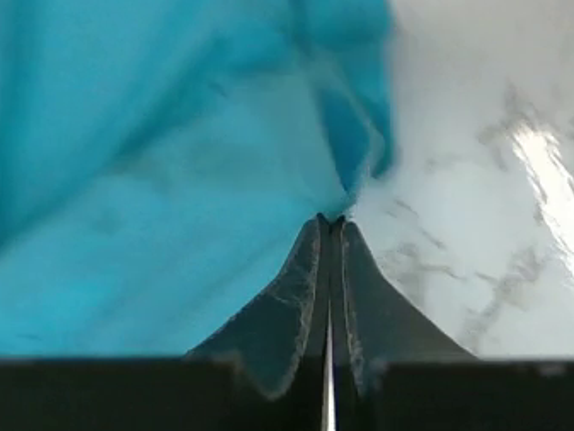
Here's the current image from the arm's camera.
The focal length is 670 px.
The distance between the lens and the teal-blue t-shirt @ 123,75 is 27 centimeters.
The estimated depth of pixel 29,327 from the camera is 28 centimeters.
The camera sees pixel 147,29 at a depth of 27 centimeters.
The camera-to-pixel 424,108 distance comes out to 25 centimeters.
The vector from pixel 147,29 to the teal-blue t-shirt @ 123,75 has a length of 2 centimeters.
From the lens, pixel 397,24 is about 25 centimeters away.
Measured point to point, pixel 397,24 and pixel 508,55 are 4 centimeters apart.
